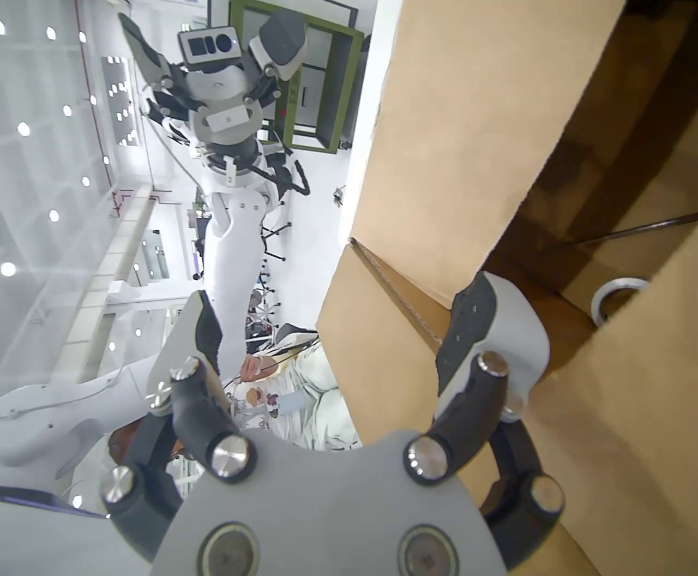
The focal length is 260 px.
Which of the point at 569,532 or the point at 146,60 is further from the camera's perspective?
the point at 146,60

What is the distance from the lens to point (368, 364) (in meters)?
0.21

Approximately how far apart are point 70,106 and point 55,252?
2.80m

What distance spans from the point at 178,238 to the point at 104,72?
348.3 cm

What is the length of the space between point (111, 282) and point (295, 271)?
4.81 m

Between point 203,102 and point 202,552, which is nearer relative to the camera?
point 202,552

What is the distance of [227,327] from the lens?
18.30 inches

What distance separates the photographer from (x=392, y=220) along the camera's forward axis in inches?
8.24

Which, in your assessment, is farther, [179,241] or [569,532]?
[179,241]

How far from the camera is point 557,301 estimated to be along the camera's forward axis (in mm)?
211

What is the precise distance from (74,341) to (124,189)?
10.755 feet

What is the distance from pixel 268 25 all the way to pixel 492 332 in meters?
0.30

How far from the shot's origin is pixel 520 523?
0.05 meters

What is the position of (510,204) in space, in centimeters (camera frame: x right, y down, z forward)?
(9.5, -4.1, 13.6)

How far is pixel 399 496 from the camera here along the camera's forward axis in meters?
0.05

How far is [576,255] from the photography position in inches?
8.04

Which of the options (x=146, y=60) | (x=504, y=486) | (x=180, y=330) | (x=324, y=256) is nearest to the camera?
(x=504, y=486)

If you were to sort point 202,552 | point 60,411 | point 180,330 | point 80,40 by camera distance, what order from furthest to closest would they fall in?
1. point 80,40
2. point 60,411
3. point 180,330
4. point 202,552

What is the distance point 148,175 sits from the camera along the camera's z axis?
5552 mm

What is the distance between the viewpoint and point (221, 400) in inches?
3.02

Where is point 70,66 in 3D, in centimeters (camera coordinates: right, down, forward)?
(-496.3, -396.8, 423.0)

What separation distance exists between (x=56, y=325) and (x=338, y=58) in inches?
247.25

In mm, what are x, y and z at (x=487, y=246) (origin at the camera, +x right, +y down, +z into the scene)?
(90, -19, 152)
